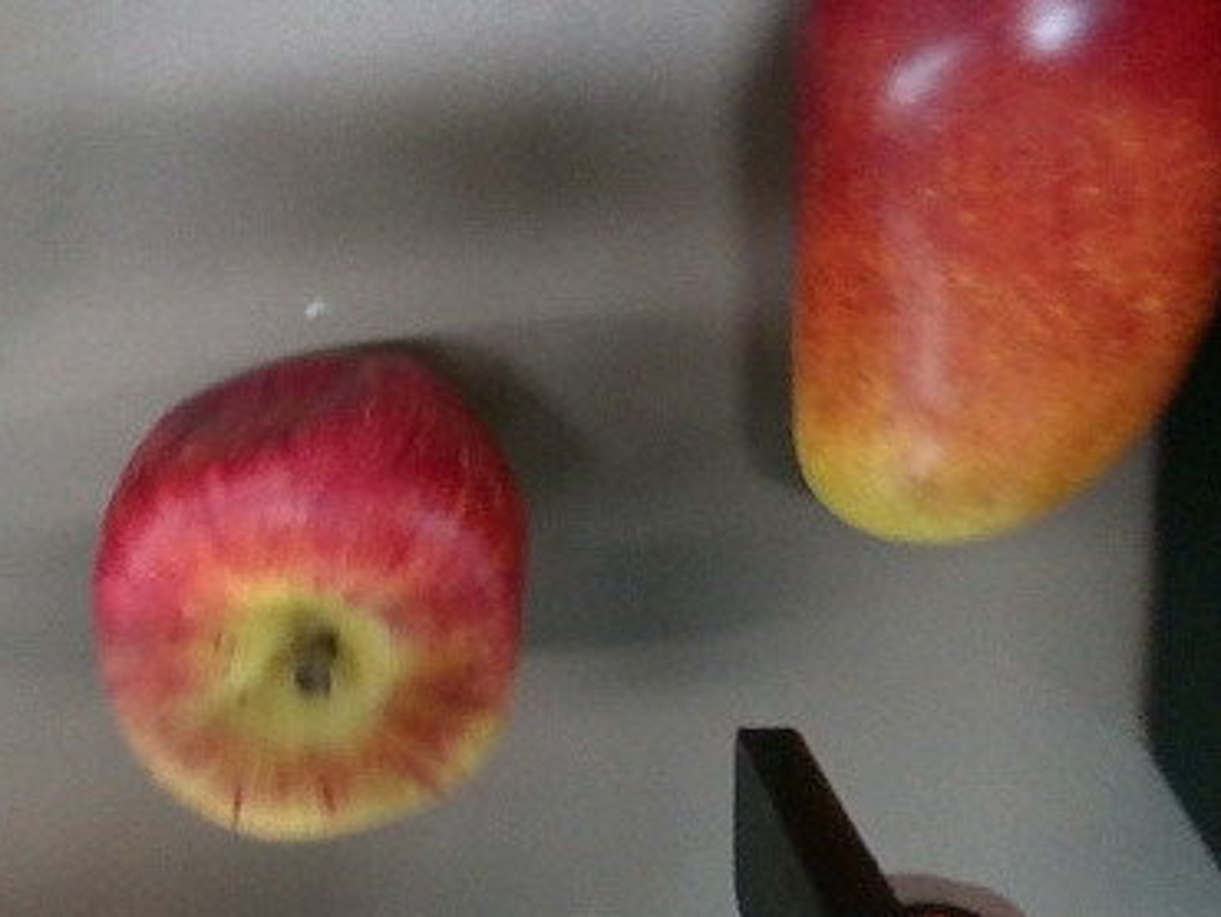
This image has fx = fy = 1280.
Is the apple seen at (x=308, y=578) narrow enough to be grasped by fingers that can open only to 35 millimeters? (Y/N) Answer: N.
Give the horizontal direction the apple has to move in to be centred in the image. Answer: right
